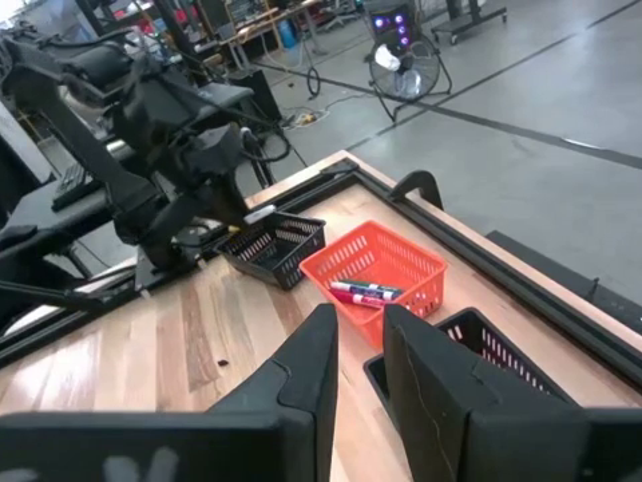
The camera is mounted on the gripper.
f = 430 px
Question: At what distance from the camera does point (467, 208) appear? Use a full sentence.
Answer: Seen from the camera, point (467, 208) lies at a depth of 212.9 centimetres.

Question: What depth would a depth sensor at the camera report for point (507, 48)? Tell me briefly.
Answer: Judging by eye, point (507, 48) is 378.4 centimetres from the camera.

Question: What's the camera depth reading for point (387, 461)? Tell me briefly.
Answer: The scene depth at point (387, 461) is 35.4 centimetres.

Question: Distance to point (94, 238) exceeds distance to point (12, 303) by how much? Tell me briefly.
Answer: Depth-wise, point (94, 238) exceeds point (12, 303) by 31.1 centimetres.

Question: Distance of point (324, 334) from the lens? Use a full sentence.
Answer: The distance between the camera and point (324, 334) comes out to 8.7 centimetres.

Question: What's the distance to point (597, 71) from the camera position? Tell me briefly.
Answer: Measured from the camera, point (597, 71) is 285.0 centimetres away.

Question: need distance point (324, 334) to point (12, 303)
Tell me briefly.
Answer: Straight-line distance, point (324, 334) to point (12, 303): 89.8 centimetres.

